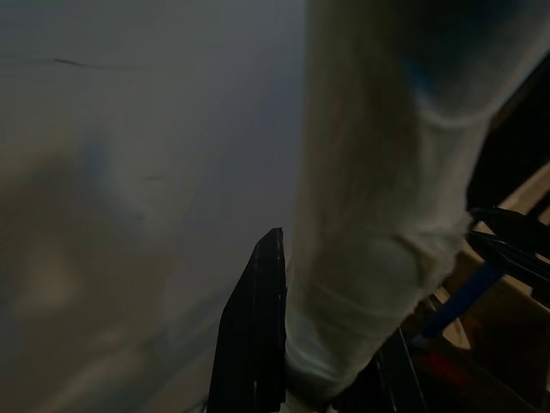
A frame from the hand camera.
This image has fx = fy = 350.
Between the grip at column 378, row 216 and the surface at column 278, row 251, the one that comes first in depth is the grip at column 378, row 216.
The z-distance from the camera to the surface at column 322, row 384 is six centimetres.
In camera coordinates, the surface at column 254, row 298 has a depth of seven centimetres.
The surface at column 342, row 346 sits six centimetres from the camera.
